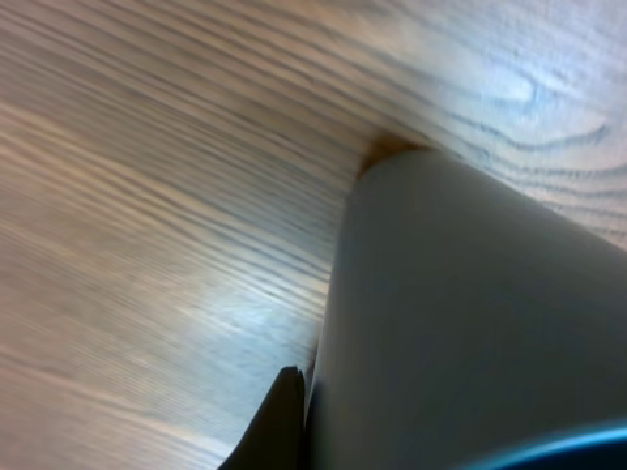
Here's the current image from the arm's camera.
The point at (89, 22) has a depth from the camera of 0.196 m.
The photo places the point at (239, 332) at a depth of 0.253 m.
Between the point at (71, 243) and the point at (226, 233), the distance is 0.094 m.
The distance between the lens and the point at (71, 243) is 0.243 m.
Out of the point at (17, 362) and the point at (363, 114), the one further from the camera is the point at (17, 362).
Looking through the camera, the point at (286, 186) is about 0.214 m away.
